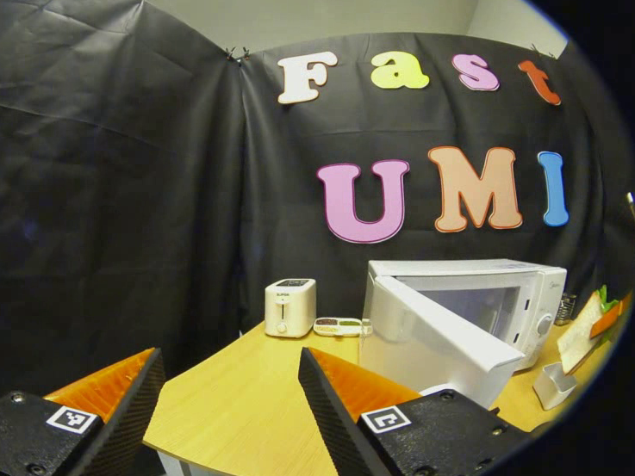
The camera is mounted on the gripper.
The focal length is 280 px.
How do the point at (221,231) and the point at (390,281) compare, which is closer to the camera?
The point at (390,281).
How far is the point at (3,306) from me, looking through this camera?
8.6 in.
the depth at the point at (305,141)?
38.1 in.
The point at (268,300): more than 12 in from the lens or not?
Yes.
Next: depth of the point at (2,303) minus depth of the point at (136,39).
-10.1 in.
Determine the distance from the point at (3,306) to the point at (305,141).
41.3 in.
